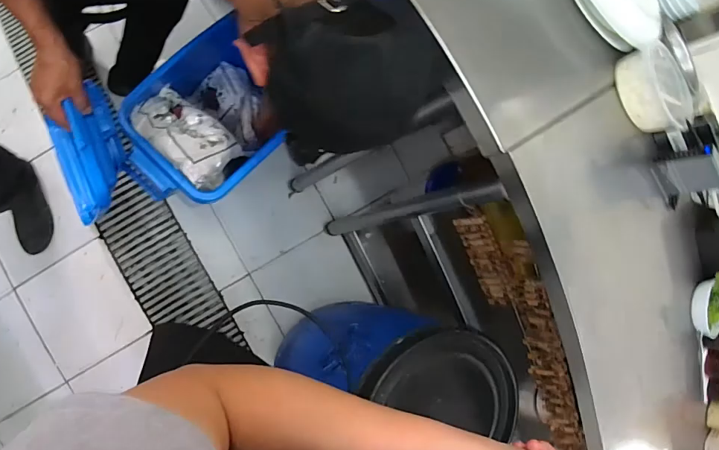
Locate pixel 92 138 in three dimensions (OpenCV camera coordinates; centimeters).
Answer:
(-39.9, -14.3, 60.6)

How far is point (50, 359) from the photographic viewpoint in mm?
1006

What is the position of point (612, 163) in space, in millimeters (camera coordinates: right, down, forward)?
(466, -121, 740)

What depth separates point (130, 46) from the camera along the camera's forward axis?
998mm

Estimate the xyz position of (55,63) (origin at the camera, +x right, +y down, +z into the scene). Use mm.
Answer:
(-401, -239, 502)

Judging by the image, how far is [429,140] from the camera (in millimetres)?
1598

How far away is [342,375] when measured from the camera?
0.793 meters

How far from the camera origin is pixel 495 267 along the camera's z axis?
76.1cm

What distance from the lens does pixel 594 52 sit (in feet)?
2.180

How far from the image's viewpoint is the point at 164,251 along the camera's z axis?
3.920 feet

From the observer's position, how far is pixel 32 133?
3.462 ft

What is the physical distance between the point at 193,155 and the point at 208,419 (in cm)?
67.8

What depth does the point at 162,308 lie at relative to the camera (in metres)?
1.176
